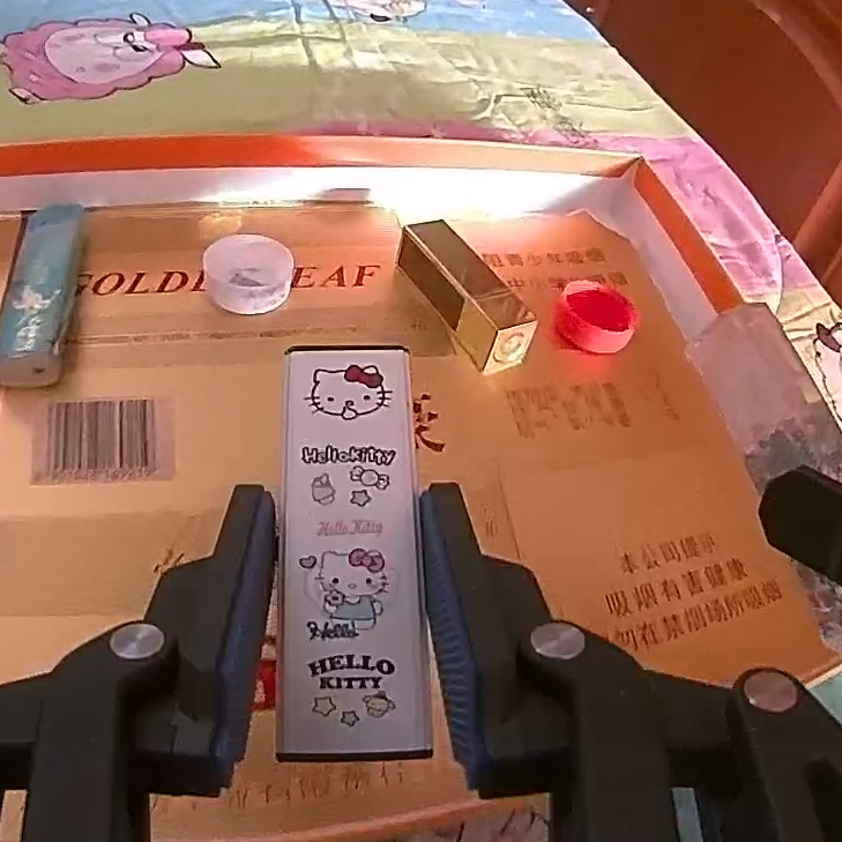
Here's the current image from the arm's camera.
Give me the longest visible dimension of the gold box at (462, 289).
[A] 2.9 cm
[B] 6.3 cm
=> [B]
